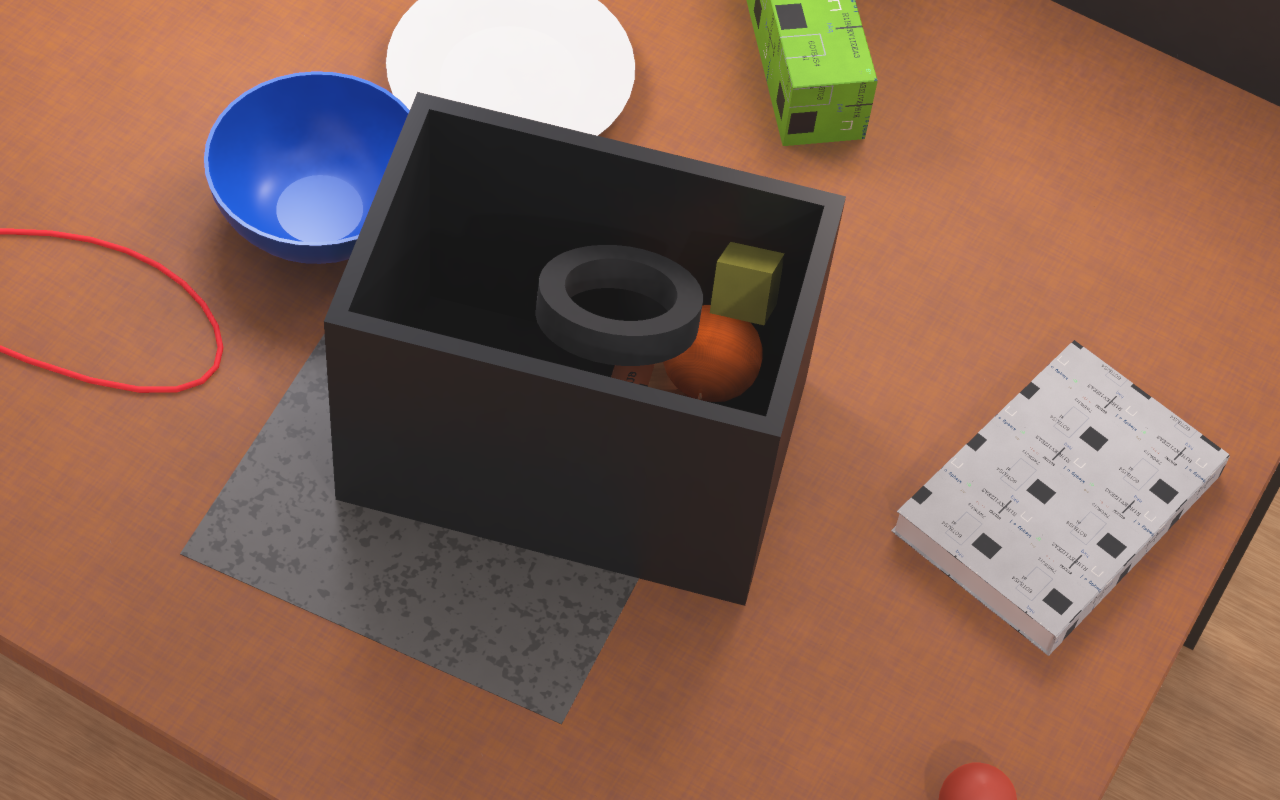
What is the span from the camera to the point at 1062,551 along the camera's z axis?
1780 mm

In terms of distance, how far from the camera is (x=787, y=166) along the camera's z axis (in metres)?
1.991

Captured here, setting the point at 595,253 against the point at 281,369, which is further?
the point at 281,369

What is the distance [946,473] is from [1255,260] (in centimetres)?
34.6

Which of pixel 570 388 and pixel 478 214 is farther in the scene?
pixel 478 214

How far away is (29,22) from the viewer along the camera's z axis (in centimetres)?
202.1

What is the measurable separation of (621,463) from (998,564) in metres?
0.295

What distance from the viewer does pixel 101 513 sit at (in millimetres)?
1778

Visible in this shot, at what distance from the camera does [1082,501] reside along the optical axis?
71.04 inches

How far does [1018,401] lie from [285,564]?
0.542 m

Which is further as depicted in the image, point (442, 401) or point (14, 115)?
point (14, 115)

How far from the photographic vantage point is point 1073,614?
69.01 inches

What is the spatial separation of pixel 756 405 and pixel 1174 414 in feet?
1.003

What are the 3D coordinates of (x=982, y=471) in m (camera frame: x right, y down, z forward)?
(0.245, 0.051, 1.813)

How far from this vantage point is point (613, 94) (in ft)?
6.553

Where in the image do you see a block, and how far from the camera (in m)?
(746, 283), 1.700 m

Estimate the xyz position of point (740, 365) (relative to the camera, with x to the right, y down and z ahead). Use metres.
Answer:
(0.068, -0.023, 1.713)

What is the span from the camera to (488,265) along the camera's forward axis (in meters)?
1.844
